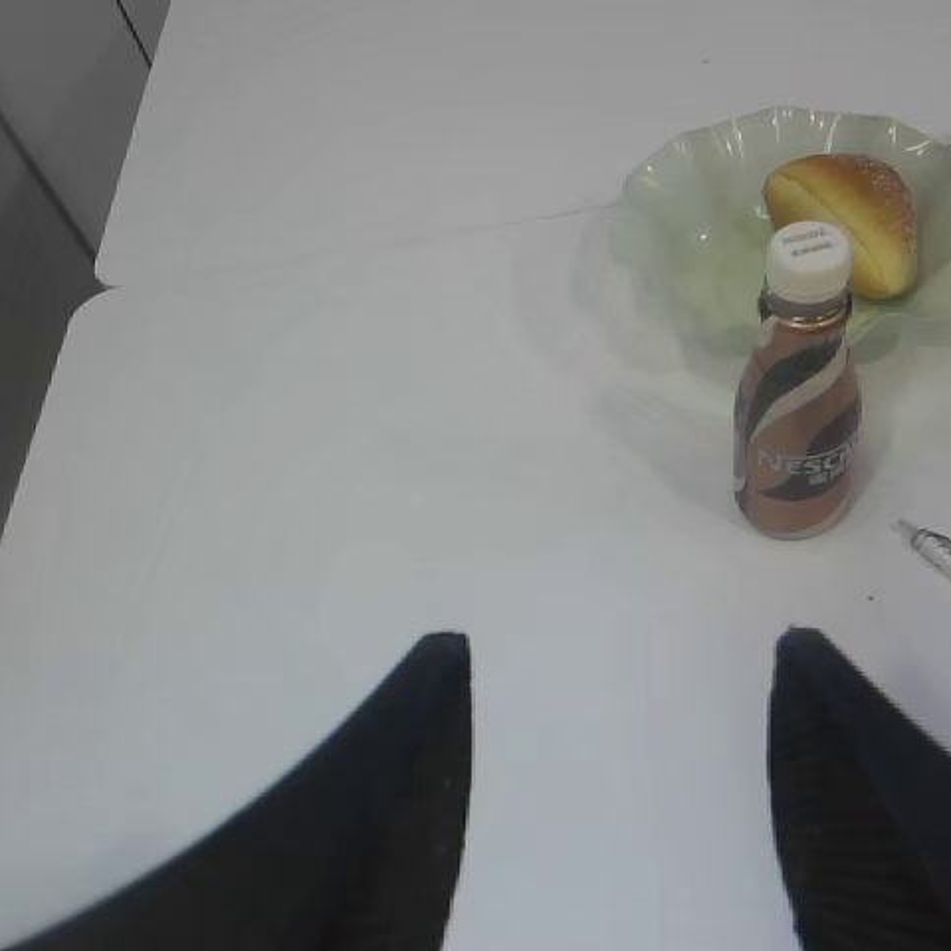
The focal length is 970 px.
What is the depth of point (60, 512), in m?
0.543
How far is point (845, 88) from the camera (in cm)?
72.7
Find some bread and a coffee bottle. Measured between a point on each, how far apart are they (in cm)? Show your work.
Bread: at (858, 193), depth ≈ 55.3 cm
Coffee bottle: at (795, 421), depth ≈ 41.5 cm
Gap in the image plane ≈ 14.6 cm
Depth gap = 55.3 − 41.5 = 13.8 cm
Total distance = √(gap in the image plane² + depth gap²) = √(14.6² + 13.8²) = 20.1 cm
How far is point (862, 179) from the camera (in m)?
0.557
